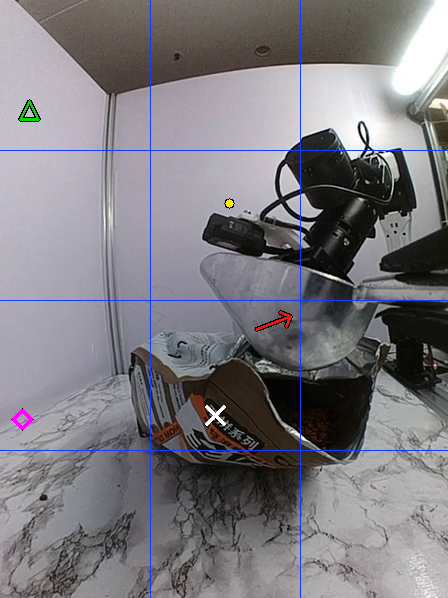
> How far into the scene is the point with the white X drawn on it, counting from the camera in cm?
23.2 cm
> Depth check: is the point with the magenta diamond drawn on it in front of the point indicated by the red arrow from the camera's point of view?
No
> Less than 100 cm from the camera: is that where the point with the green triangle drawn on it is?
Yes
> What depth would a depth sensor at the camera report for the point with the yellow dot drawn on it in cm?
87.8 cm
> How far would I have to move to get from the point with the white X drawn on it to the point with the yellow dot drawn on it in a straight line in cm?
73.5 cm
